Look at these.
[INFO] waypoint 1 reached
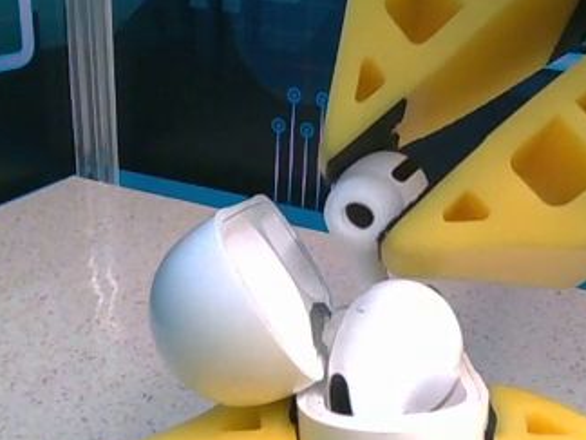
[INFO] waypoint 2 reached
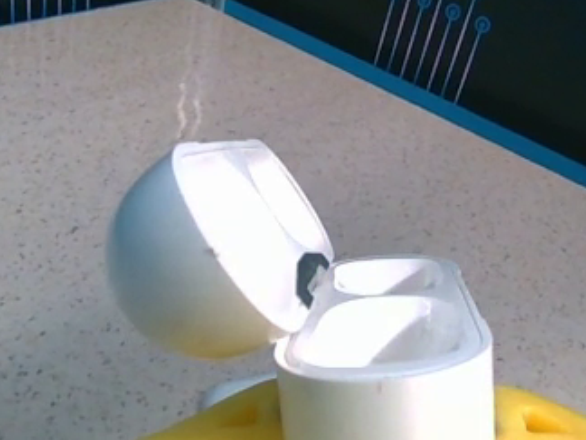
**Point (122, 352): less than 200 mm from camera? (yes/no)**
no

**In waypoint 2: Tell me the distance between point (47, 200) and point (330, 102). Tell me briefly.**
My estimate is 304 mm.

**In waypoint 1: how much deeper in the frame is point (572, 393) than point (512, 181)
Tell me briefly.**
Close to 418 mm.

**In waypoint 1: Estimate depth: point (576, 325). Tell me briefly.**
Roughly 601 mm.

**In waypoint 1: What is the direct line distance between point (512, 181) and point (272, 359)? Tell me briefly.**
It's about 45 mm.

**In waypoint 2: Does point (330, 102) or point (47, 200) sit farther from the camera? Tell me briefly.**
I think point (330, 102).

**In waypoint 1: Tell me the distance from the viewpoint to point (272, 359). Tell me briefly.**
71 mm.

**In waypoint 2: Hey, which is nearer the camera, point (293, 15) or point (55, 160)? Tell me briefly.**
Looks like point (55, 160).

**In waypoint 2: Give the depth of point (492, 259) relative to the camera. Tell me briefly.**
Somewhere near 531 mm.

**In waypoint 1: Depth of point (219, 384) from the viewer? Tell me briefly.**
The depth is 74 mm.

